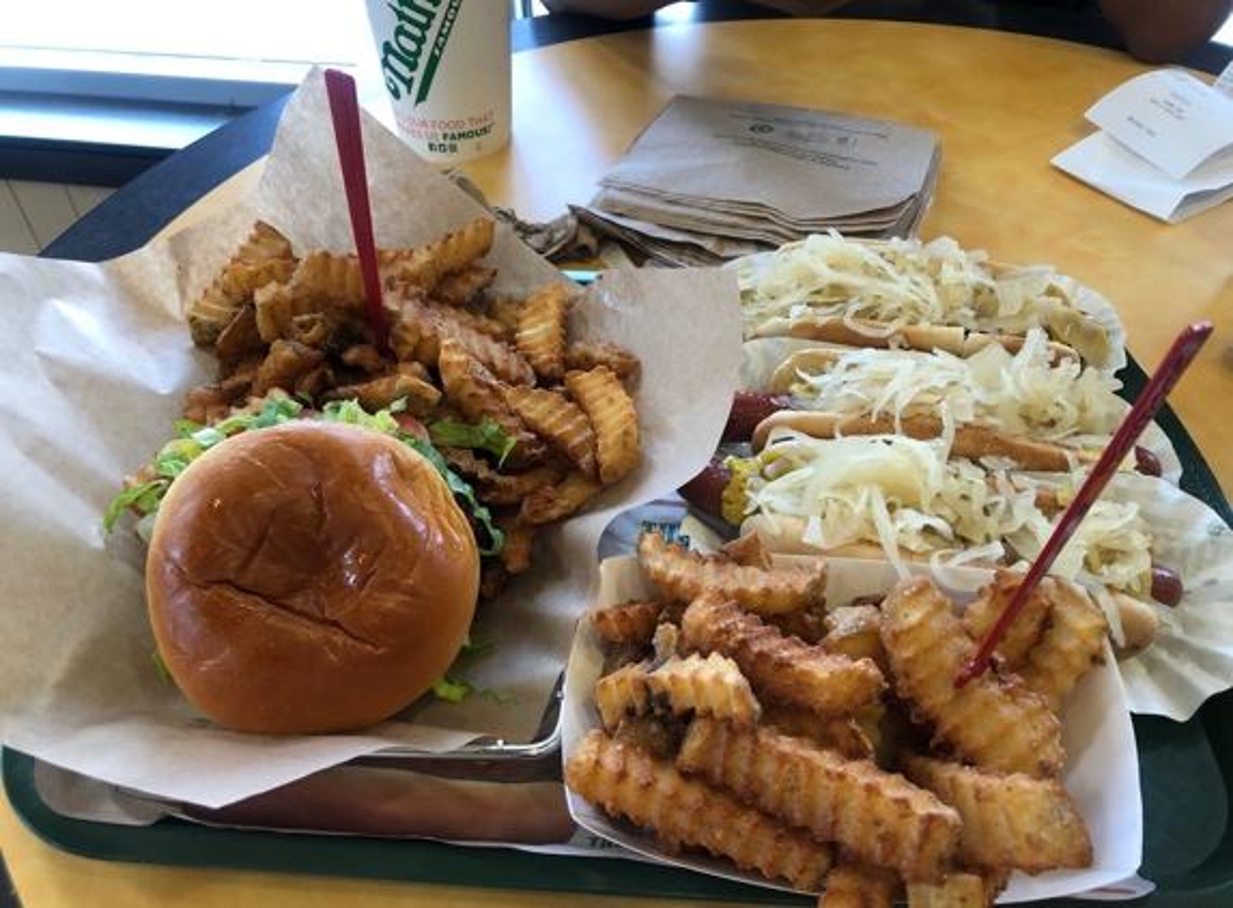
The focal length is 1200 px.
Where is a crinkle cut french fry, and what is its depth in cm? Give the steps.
Location: (827, 795)
Edges: (685, 736), (954, 848)
Span in pixels = √((954 - 685)² + (848 - 736)²) = 291 px
Actual span ≈ 7.1 cm
Distance from the camera = focal length × actual span / span in pixels = 1200 × 7.1 / 291 = 29.3 cm
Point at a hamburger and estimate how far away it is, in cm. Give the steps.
Location: (310, 579)
Edges: (151, 618), (474, 536)
Span in pixels = √((474 - 151)² + (618 - 536)²) = 333 px
Actual span ≈ 9.4 cm
Distance from the camera = focal length × actual span / span in pixels = 1200 × 9.4 / 333 = 33.9 cm
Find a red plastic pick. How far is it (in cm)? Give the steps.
Location: (1098, 480)
Edges: (956, 687), (1206, 321)
Span in pixels = √((1206 - 956)² + (687 - 321)²) = 443 px
Actual span ≈ 9.9 cm
Distance from the camera = focal length × actual span / span in pixels = 1200 × 9.9 / 443 = 26.8 cm
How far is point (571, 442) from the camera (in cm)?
40.6
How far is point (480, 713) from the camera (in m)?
0.37
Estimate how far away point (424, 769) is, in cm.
34.8
